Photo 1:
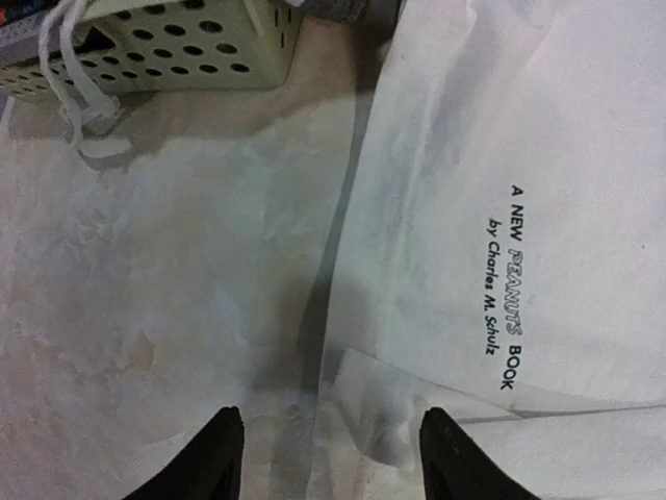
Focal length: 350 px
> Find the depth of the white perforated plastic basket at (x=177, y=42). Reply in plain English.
About 11.0 centimeters from the camera.
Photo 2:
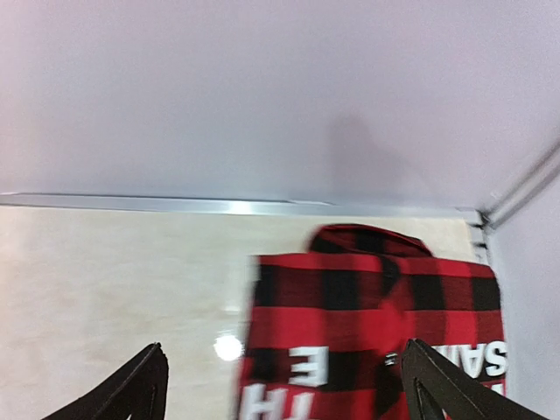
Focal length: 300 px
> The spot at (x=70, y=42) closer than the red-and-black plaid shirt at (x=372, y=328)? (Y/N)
Y
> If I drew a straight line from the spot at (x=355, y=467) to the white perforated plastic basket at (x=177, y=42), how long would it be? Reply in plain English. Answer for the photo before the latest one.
That's roughly 18.9 centimeters.
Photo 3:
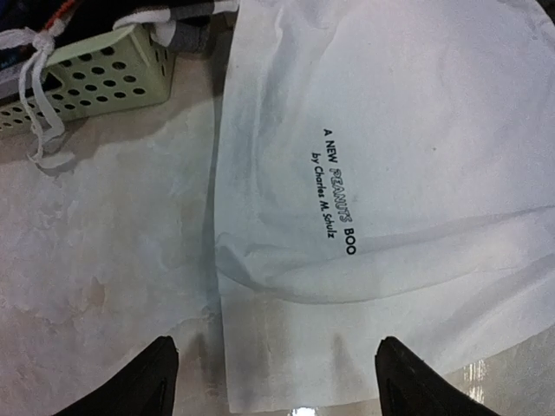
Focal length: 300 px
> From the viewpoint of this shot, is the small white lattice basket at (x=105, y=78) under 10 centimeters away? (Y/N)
N
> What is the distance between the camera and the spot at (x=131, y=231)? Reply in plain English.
17.5 centimeters, roughly.
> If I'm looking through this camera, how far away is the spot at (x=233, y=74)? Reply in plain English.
The depth is 18.7 centimeters.
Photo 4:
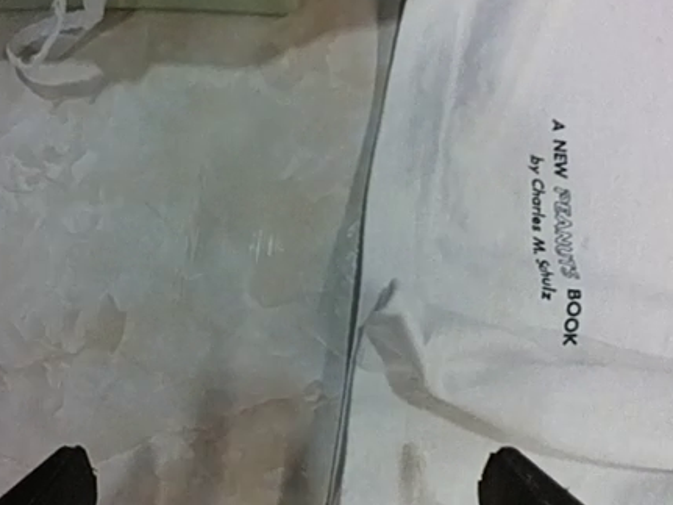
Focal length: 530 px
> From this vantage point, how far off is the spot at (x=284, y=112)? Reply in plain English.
The depth is 19.4 centimeters.
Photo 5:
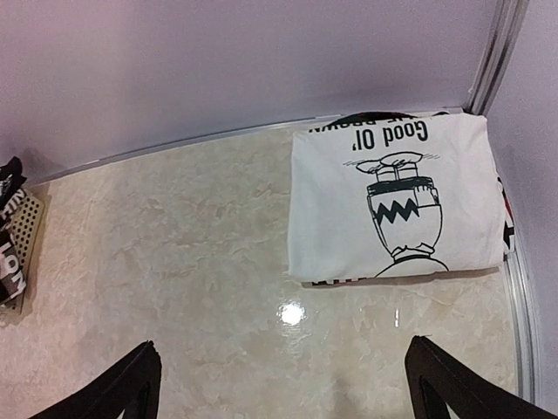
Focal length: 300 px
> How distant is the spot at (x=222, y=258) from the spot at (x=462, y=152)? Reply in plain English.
Estimated: 34.5 centimeters.
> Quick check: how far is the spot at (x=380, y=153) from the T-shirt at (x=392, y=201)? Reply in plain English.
It comes to 6.6 centimeters.
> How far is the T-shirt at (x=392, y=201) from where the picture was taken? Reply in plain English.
I'd say 31.2 centimeters.
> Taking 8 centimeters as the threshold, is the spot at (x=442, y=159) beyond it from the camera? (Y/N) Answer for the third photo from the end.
Y
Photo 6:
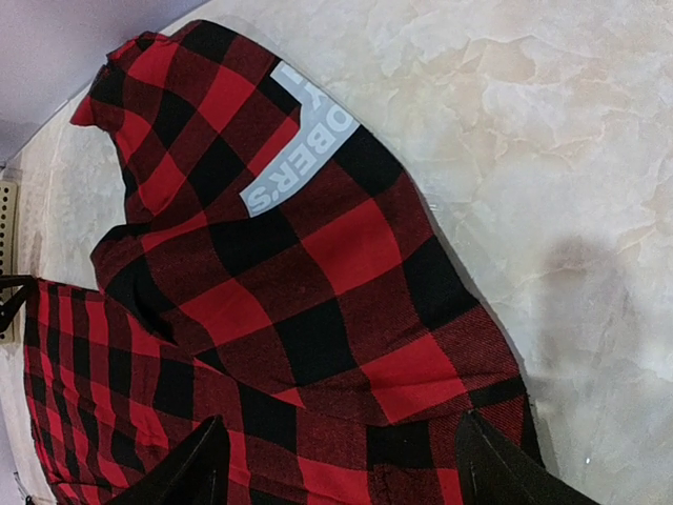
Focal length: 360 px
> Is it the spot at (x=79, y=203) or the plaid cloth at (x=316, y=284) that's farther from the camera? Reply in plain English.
The spot at (x=79, y=203) lies farther out.
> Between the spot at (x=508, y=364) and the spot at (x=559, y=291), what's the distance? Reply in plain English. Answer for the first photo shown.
3.9 centimeters
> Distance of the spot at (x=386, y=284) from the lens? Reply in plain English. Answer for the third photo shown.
16.7 centimeters or so.
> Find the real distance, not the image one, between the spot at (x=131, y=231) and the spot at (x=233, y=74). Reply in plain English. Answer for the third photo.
approx 12.4 centimeters
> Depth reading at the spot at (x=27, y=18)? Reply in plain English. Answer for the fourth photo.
The depth is 19.9 centimeters.
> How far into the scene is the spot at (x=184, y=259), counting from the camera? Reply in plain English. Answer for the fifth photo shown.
41.6 centimeters.
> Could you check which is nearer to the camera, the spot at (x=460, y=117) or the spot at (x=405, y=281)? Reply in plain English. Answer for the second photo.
The spot at (x=460, y=117), it seems.
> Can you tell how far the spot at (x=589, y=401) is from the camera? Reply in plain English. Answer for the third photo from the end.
17.9 centimeters, roughly.
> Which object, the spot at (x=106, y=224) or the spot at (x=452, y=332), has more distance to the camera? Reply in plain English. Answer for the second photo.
The spot at (x=106, y=224), I'd say.
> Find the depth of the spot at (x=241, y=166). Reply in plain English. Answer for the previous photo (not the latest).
Looks like 46.6 centimeters.
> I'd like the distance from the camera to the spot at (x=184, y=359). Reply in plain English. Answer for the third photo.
It's 15.8 centimeters away.
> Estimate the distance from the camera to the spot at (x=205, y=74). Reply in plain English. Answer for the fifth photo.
Estimated at 40.1 centimeters.
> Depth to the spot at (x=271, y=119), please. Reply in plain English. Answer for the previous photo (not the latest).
Roughly 49.2 centimeters from the viewpoint.
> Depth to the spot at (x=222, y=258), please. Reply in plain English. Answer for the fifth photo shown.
The spot at (x=222, y=258) sits about 40.4 centimeters away.
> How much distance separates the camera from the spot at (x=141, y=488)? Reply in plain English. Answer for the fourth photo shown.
That's 17.1 centimeters.
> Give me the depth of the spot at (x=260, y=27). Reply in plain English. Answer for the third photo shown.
Looks like 18.1 centimeters.
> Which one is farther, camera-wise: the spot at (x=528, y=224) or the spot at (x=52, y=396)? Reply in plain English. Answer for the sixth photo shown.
I think the spot at (x=52, y=396).
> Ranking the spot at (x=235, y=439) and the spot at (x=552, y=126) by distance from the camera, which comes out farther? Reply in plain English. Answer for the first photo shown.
My answer is the spot at (x=552, y=126).
